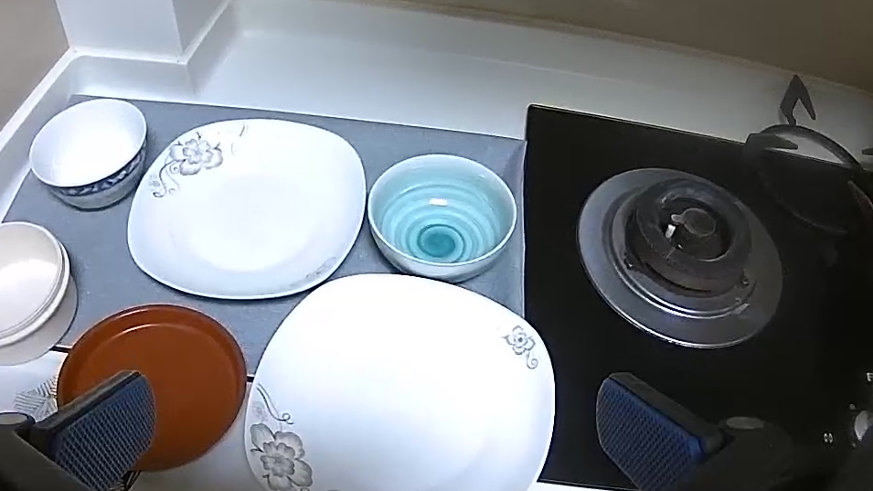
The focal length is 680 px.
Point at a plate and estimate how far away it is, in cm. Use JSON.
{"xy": [248, 208], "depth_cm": 61.0}
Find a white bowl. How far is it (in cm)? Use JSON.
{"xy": [85, 154], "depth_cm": 59.6}
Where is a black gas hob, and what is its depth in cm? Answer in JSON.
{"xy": [852, 324], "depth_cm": 52.3}
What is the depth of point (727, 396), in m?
0.487
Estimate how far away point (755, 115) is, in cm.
71.6
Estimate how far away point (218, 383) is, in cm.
49.2
